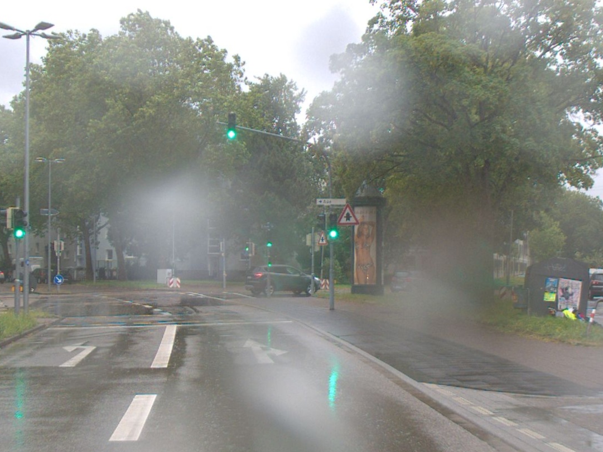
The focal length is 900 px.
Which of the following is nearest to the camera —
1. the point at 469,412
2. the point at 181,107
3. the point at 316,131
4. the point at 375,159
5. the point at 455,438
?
the point at 455,438

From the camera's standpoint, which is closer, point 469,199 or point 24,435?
point 24,435

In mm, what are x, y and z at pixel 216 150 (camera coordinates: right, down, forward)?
(-6456, -5438, 68683)

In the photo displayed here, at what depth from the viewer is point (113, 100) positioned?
218 ft

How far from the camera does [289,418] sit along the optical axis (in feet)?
30.0

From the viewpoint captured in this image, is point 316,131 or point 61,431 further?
point 316,131

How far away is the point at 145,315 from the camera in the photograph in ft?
95.4

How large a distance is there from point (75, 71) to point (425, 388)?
70.6 meters

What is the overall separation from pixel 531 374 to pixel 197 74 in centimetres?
5742

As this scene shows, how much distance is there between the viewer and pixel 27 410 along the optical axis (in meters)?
9.84

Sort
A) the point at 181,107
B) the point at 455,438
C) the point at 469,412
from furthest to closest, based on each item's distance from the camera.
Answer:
1. the point at 181,107
2. the point at 469,412
3. the point at 455,438

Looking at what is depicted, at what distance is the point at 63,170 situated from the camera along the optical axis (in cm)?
6742

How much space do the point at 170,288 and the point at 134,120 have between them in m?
12.1

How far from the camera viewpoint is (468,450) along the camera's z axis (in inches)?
296

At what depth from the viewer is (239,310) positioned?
3265 cm

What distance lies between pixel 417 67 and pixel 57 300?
39.9m

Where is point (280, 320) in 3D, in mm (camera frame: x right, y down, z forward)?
(-616, 2625, 26272)

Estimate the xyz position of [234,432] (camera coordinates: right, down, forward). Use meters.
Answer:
(-0.64, 1.86, 8.43)

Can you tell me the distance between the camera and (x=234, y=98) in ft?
223

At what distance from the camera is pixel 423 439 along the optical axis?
8.05 m

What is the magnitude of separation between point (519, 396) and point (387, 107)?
19.0 metres

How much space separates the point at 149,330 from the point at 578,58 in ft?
47.8
